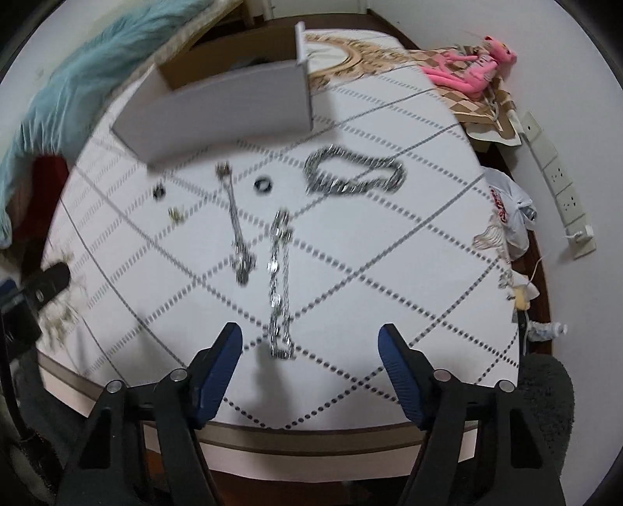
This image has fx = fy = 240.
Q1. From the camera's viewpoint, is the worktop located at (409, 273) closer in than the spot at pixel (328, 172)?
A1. Yep.

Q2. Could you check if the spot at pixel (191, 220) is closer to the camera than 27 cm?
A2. Yep.

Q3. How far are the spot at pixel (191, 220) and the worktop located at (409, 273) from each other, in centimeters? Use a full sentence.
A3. The vector from the spot at pixel (191, 220) to the worktop located at (409, 273) has a length of 16.6 cm.

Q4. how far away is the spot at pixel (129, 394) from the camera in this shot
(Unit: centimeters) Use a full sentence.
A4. The depth of the spot at pixel (129, 394) is 6.1 cm.

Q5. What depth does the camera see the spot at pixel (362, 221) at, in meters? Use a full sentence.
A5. The range from the camera to the spot at pixel (362, 221) is 0.160 m.

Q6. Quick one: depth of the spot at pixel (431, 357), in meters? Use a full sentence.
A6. The depth of the spot at pixel (431, 357) is 0.131 m.

